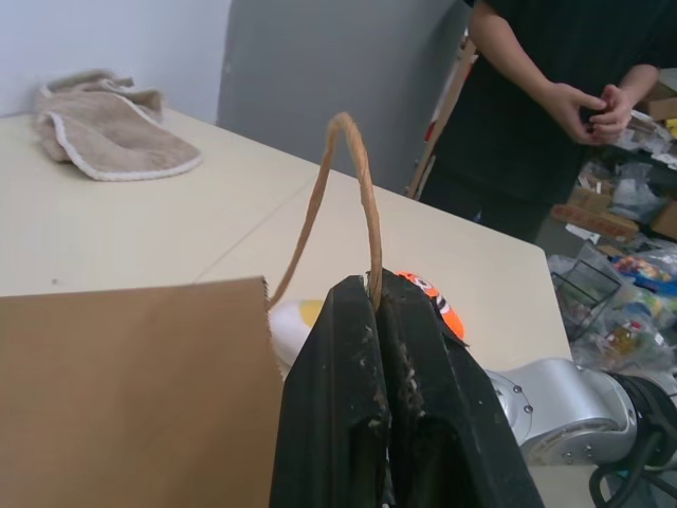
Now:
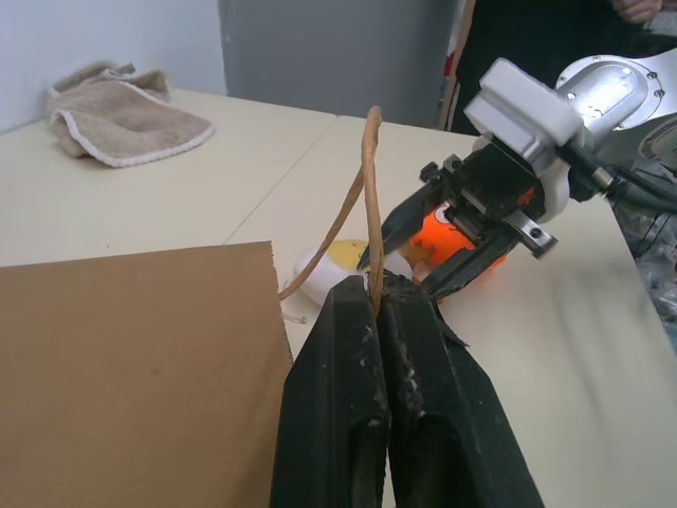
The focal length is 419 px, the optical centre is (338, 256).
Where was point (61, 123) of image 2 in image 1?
[49, 125]
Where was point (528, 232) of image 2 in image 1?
moved
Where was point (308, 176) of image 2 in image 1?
[287, 224]
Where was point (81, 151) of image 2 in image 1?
[64, 158]
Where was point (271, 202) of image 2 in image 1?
[248, 245]
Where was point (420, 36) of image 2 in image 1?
[409, 107]
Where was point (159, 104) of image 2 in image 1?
[151, 123]
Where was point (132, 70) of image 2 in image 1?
[131, 84]
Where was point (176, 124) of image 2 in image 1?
[165, 147]
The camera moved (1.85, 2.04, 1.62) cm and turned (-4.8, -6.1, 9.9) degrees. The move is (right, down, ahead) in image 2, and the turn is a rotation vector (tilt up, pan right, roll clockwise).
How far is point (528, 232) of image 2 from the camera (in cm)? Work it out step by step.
In image 1: it moved, so can't triangulate
Depth ≈ 22.1 cm
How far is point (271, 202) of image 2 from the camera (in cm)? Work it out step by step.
In image 1: (248, 245)
Lens distortion: small
Without the rotation = (248, 245) rotated by (4.8, 6.1, -9.9) degrees = (290, 222)
Shift in y = 222 − 202 = 20 px
Pixels from centre = 222 − 256 = -34 px
Depth = (focal length × move down − pixels from centre × move ahead) ÷ shift = (419 × 2.04 − (-34) × 1.62) ÷ 20 = (854.76 − (-55.08)) ÷ 20 = 909.84 ÷ 20 = 45.5 cm
